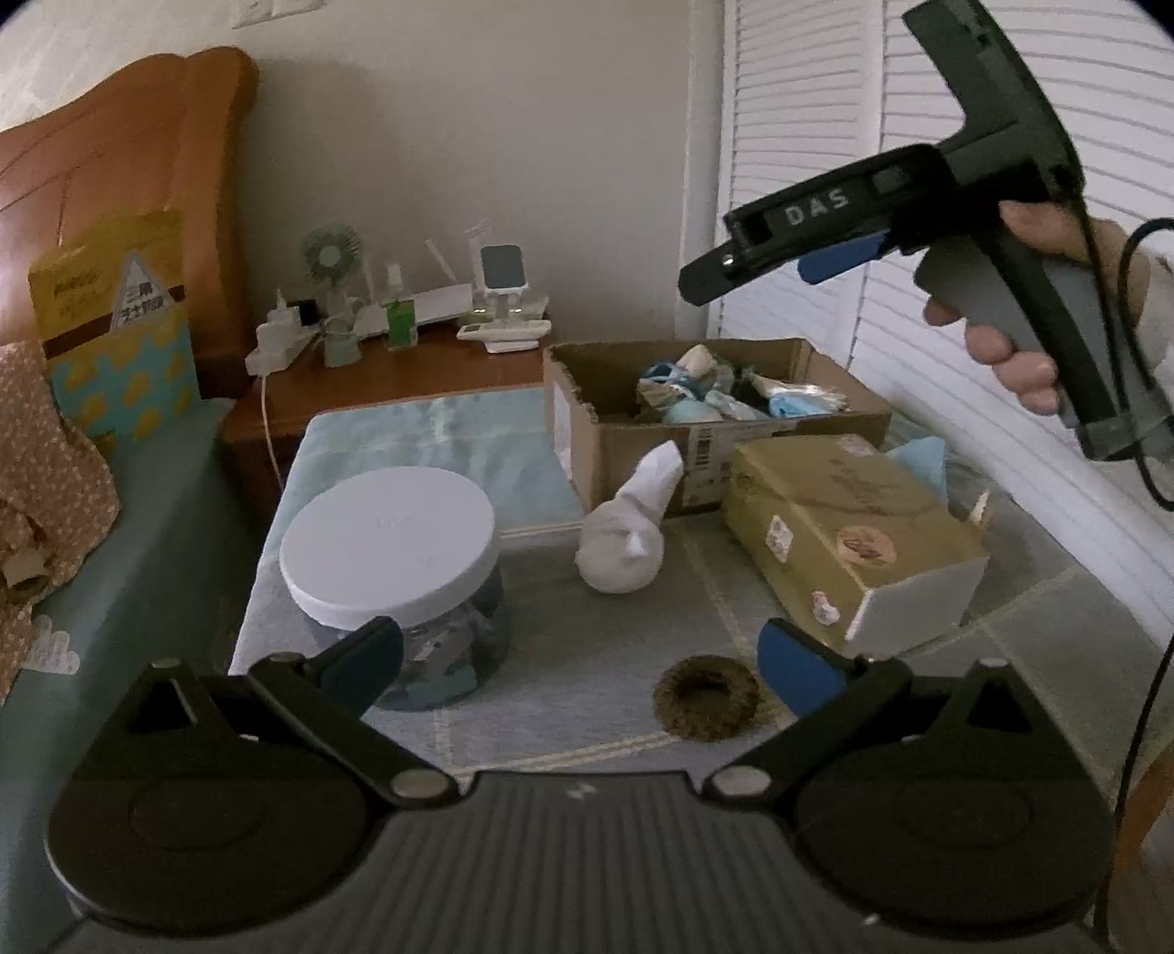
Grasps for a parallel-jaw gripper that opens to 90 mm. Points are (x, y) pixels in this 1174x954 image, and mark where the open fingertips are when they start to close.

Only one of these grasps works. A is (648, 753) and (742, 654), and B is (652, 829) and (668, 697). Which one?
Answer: A

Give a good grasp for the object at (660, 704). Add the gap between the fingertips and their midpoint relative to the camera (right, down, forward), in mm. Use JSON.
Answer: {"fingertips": [[633, 685], [775, 724]], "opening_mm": 67, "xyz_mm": [55, 95, 226]}

